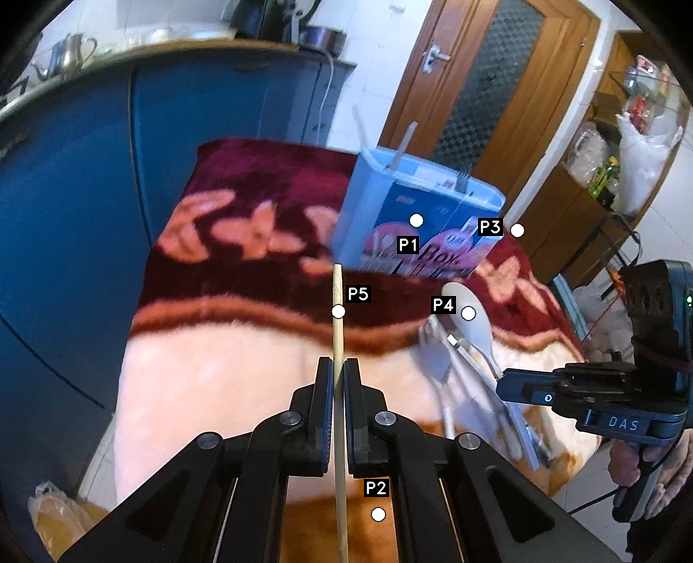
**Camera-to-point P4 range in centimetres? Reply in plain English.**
It's 17.1 centimetres away.

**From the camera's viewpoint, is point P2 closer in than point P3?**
Yes.

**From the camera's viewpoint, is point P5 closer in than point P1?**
Yes.

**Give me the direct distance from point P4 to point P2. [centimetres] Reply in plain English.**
15.2 centimetres

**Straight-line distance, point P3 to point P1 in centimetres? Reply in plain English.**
I get 137.8 centimetres.

